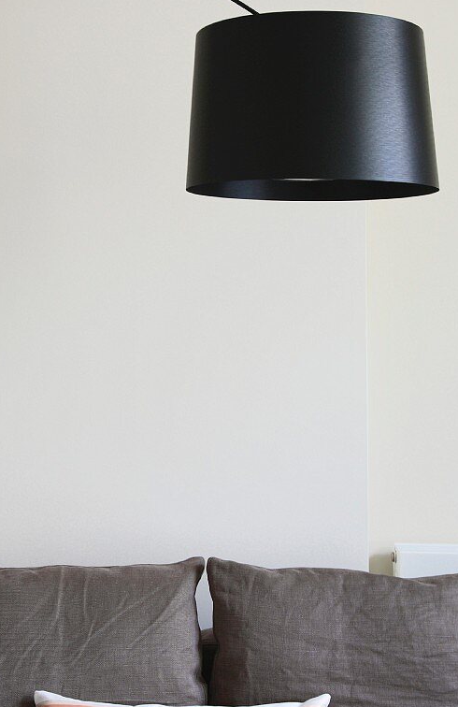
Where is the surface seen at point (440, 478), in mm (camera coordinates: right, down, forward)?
(609, 359, 2818)

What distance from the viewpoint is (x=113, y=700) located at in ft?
6.95

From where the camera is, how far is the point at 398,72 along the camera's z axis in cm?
154

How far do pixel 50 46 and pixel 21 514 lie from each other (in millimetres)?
1269

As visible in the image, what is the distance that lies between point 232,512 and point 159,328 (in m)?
0.54

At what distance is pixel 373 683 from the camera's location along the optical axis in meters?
2.15

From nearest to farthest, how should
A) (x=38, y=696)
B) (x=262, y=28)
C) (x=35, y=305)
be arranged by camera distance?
(x=262, y=28) → (x=38, y=696) → (x=35, y=305)

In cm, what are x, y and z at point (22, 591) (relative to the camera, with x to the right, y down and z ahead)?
(-48, 55, 223)

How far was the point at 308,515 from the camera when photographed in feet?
8.77

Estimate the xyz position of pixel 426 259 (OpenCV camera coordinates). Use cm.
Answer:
(57, -27, 284)

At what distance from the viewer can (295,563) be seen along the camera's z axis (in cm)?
267

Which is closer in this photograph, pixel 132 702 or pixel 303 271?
pixel 132 702

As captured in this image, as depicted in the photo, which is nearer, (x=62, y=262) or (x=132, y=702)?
(x=132, y=702)

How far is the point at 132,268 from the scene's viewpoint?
2673 millimetres

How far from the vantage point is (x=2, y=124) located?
2660 millimetres

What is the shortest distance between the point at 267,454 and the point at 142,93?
103cm

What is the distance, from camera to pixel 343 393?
2.69m

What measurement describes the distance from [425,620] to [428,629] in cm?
2

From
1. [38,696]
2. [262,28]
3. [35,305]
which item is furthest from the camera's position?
[35,305]

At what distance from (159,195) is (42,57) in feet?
1.59

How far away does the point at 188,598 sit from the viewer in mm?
2277

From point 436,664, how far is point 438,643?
0.05m

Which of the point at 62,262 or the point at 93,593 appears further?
the point at 62,262
